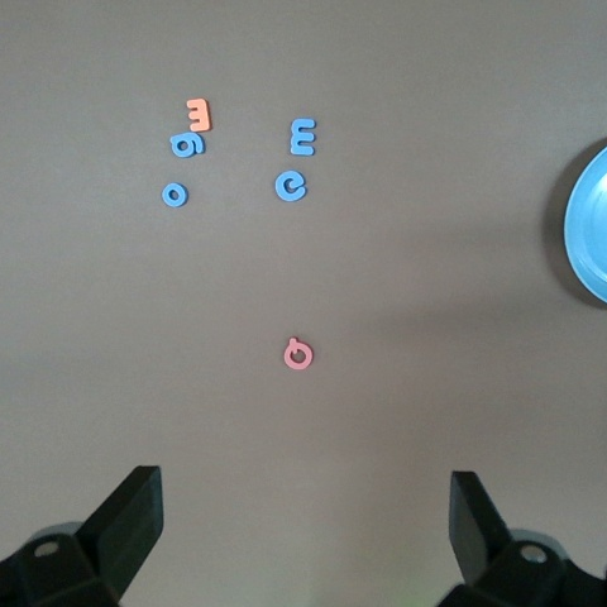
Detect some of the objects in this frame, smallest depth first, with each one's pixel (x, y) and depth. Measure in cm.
1. orange letter: [200, 114]; 51.3 cm
2. blue letter: [300, 139]; 52.0 cm
3. blue letter: [187, 144]; 52.2 cm
4. blue letter: [290, 186]; 53.1 cm
5. blue letter: [173, 195]; 53.7 cm
6. pink letter: [295, 345]; 56.9 cm

